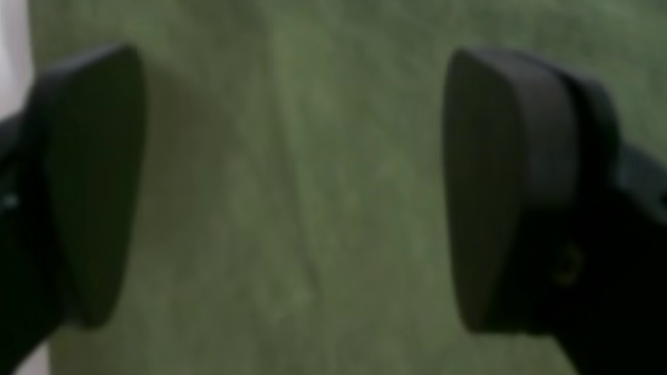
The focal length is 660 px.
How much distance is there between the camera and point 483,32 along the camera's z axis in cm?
16.8

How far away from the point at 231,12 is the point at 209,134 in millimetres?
31

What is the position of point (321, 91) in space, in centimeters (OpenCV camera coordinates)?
(-0.3, -2.4, 16.0)

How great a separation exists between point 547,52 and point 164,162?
0.329 ft

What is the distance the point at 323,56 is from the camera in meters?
0.161

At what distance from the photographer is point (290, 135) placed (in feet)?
0.517

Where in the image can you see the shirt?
[615, 78]

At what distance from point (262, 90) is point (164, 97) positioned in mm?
23

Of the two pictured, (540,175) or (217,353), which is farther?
(217,353)

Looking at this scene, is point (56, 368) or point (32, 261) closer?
point (32, 261)

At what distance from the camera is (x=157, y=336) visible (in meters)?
0.149

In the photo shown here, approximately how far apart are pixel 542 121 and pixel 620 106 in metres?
0.103

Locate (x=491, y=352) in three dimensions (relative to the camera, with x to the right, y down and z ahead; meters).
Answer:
(0.037, 0.038, 0.160)

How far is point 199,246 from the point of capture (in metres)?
0.153

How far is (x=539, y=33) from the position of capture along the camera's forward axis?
17.0 centimetres

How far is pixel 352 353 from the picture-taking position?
15.5 centimetres

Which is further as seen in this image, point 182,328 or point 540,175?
point 182,328

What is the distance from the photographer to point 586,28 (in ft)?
0.564
